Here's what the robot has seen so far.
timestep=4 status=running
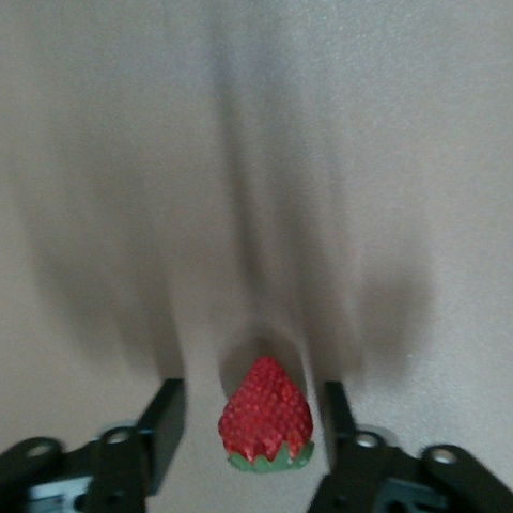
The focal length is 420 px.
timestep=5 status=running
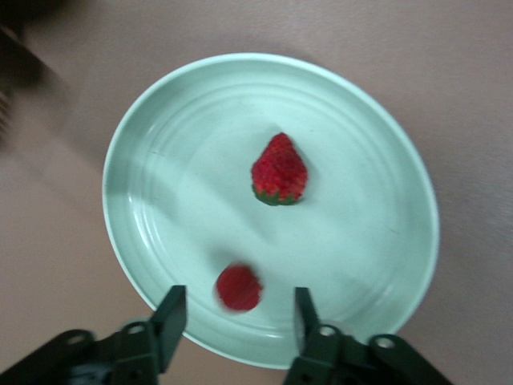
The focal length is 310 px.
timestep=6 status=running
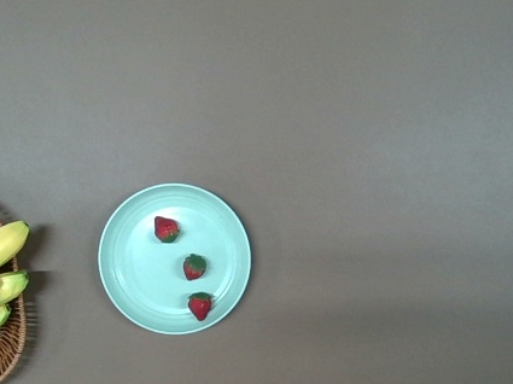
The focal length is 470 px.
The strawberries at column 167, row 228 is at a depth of 0.60 m.
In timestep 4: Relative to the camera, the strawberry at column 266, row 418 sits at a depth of 0.13 m.
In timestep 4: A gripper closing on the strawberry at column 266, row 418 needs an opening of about 0.03 m.
